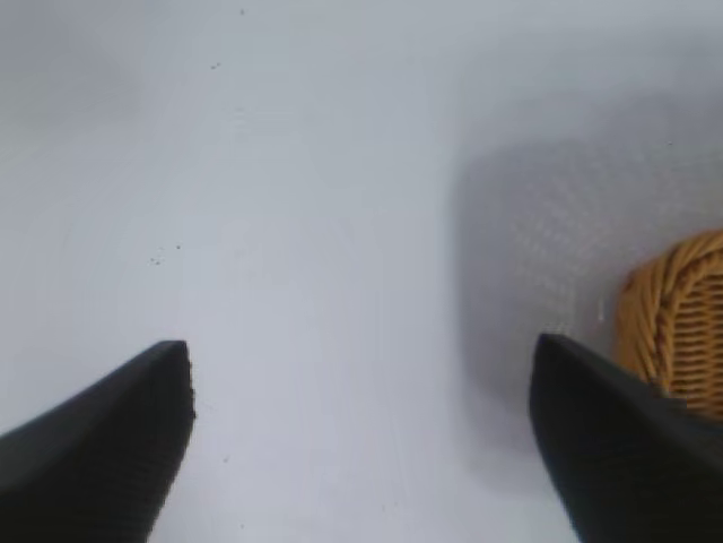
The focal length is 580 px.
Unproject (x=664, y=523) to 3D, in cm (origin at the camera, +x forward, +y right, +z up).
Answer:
(7.6, 3.8, -3.5)

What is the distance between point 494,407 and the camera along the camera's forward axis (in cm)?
31.8

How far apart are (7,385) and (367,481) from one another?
0.641 feet

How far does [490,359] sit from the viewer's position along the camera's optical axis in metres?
0.316

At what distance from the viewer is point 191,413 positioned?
126 mm

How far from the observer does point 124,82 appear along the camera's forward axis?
29.2 cm

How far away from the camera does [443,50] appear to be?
298 millimetres

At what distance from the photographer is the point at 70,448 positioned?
0.254 feet

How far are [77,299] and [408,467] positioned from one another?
0.643ft

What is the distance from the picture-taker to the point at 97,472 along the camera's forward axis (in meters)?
0.084

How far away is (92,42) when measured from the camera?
0.289 meters

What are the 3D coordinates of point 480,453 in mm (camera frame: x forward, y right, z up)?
(320, 61, -107)

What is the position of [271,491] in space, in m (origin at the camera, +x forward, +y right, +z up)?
(0.316, -0.052, -0.127)

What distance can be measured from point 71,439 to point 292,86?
244 mm

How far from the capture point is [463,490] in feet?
1.054

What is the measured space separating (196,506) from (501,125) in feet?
0.849

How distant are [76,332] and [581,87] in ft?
0.953

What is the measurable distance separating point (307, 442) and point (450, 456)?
0.255 ft
